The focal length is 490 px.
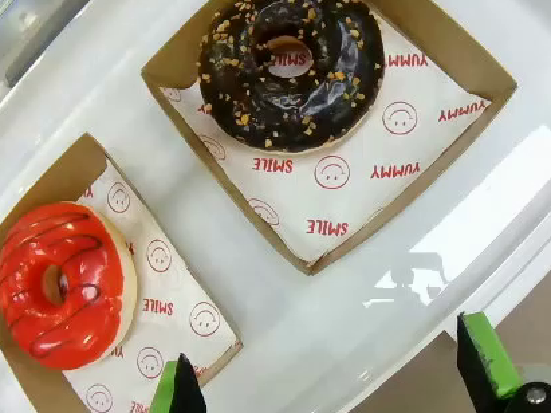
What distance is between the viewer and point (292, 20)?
0.224 m

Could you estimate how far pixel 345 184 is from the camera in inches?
9.40

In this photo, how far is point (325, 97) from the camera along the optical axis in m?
0.219

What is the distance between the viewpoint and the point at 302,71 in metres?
0.230

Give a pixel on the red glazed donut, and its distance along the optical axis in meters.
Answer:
[63,284], 0.250 meters

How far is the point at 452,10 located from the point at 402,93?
0.186ft

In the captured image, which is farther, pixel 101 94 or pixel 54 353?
pixel 101 94

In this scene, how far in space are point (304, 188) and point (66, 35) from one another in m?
0.189

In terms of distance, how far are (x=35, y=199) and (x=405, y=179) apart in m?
0.207

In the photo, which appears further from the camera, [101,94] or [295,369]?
[101,94]

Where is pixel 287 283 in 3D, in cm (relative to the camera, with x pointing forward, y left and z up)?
(24.5, -0.6, -3.9)

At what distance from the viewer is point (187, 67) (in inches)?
9.81

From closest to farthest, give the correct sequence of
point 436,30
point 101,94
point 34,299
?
point 436,30, point 34,299, point 101,94

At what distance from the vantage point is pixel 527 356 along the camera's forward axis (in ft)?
0.722

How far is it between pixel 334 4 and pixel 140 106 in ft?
0.418

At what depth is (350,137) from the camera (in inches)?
9.42

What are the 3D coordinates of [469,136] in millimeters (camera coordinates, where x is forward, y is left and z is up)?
(220, -94, 33)

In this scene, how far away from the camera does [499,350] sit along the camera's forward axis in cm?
10.5
